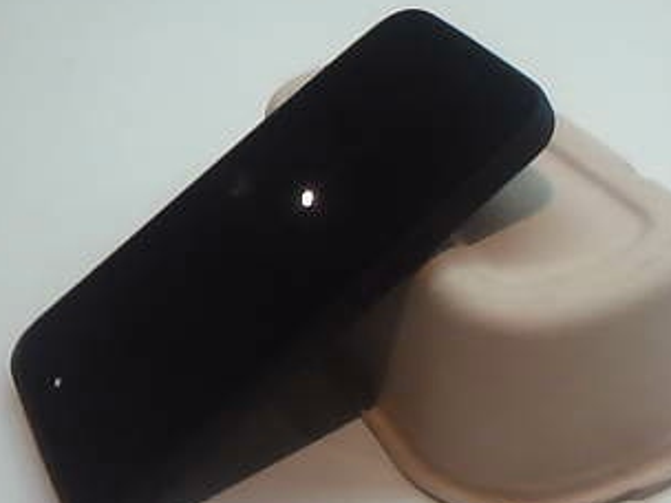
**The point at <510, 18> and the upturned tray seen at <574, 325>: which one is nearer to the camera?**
The upturned tray seen at <574, 325>.

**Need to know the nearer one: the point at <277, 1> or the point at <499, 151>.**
The point at <499, 151>.

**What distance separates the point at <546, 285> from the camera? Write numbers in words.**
Twenty-four centimetres.

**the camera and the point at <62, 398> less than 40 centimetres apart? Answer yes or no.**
Yes.

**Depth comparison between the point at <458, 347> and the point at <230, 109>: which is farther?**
The point at <230, 109>.

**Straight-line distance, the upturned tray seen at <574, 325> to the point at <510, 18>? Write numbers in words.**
Twenty-seven centimetres.

